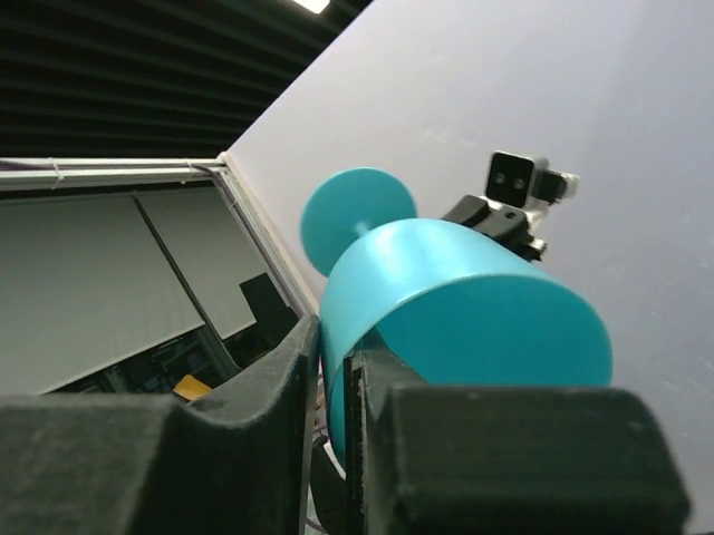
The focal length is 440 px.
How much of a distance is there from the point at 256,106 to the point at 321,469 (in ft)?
9.881

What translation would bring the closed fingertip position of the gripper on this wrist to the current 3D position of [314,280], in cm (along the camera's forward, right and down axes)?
(71.5, -7.8, 0.0)

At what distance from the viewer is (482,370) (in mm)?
171

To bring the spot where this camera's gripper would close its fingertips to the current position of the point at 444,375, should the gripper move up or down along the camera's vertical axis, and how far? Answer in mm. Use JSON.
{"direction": "down", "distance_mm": 26}

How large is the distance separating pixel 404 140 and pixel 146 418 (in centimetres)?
73.4

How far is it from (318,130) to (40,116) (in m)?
2.044

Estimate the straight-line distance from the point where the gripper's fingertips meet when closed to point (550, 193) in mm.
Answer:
272

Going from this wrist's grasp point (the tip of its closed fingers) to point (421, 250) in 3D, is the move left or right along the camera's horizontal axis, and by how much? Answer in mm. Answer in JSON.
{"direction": "right", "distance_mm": 28}

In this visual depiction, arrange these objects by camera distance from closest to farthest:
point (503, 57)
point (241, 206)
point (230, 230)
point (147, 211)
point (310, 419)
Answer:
1. point (310, 419)
2. point (503, 57)
3. point (241, 206)
4. point (147, 211)
5. point (230, 230)

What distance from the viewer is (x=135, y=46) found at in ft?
6.704

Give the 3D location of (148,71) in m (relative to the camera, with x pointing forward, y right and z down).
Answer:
(2.261, -1.087, -1.040)

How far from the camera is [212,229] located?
324.1 cm

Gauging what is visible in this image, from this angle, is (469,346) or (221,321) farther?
(221,321)

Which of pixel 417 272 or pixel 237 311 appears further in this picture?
pixel 237 311

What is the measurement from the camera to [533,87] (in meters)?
0.624

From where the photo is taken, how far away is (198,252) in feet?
9.986

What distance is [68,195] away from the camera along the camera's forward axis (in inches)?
98.49

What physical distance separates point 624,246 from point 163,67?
7.984 ft

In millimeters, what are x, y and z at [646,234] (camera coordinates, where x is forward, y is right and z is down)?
(603, 401, -51)

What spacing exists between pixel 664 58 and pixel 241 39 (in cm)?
232.6

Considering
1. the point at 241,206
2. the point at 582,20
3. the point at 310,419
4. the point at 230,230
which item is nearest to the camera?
the point at 310,419

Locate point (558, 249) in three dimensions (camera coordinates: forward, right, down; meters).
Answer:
(0.657, 0.302, -0.034)

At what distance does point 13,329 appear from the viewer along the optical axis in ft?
6.627

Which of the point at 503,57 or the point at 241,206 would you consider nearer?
the point at 503,57

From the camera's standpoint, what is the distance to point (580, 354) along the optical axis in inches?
5.26

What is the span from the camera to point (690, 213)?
1.889 ft

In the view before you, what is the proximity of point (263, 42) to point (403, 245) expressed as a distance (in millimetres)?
2779
